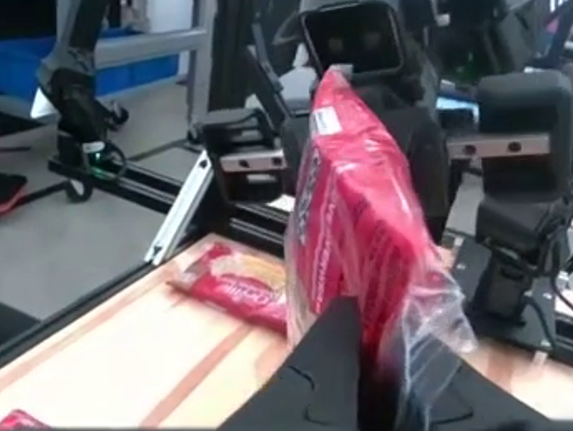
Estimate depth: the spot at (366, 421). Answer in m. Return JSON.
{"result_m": 0.086}
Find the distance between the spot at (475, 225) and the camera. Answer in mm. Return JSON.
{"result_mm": 572}
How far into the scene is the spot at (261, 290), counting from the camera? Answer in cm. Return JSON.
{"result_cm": 56.8}
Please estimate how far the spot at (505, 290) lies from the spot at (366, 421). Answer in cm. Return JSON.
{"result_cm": 53.5}
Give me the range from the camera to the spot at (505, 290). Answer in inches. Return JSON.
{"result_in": 22.5}
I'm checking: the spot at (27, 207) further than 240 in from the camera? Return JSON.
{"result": false}
